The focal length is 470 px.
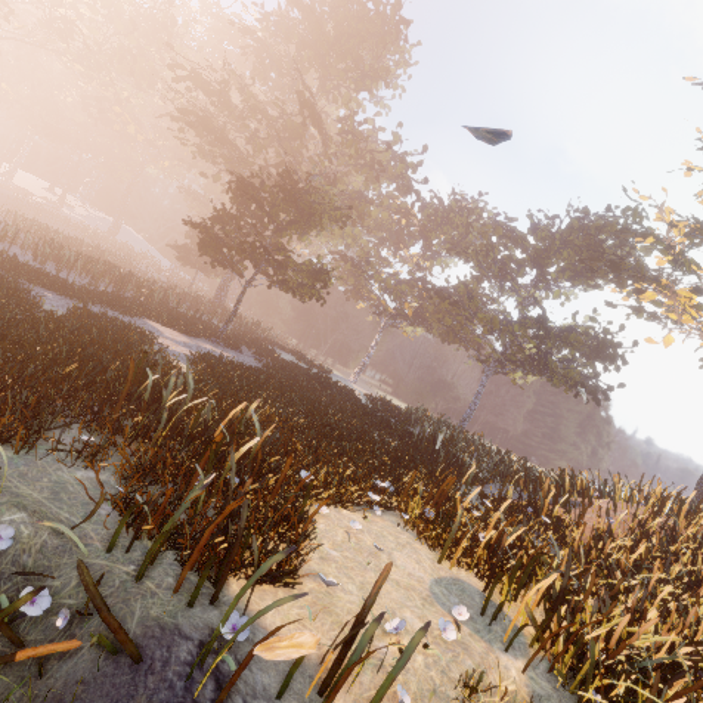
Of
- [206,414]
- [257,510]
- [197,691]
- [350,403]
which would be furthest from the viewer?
[350,403]

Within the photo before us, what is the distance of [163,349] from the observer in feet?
47.6

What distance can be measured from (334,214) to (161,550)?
19535mm

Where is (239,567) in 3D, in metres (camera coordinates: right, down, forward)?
(-1.14, 2.24, 5.15)

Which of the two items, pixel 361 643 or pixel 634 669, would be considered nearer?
pixel 361 643

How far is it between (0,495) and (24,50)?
221 feet

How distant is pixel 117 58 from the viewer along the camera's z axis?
131 ft

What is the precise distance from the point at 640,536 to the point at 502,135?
532 inches

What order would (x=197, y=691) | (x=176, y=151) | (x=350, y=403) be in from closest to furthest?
(x=197, y=691), (x=350, y=403), (x=176, y=151)

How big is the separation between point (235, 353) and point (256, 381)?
7.78 metres

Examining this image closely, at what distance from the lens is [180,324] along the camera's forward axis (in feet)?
72.8

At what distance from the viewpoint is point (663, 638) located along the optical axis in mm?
6603

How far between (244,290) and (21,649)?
19.3m

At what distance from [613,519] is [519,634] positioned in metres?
8.68

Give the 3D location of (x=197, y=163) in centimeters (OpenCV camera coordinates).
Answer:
(-1703, -2121, 5326)

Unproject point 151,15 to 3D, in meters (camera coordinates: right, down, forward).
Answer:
(-16.93, -28.80, 40.35)

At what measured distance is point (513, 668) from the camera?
591 cm

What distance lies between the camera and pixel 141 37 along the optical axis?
1617 inches

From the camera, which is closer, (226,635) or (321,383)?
(226,635)

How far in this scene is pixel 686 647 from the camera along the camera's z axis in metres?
7.51

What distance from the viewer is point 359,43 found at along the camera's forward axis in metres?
32.9

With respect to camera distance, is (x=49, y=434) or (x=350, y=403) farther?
(x=350, y=403)

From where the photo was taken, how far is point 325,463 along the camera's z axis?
991 centimetres
